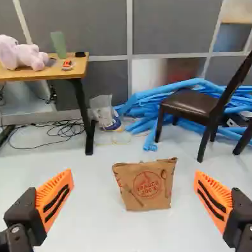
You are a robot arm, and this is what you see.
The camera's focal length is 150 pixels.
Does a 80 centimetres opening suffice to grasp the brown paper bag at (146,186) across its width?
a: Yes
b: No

a: Yes

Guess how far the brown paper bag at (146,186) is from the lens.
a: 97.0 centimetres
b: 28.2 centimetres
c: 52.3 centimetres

a: 97.0 centimetres

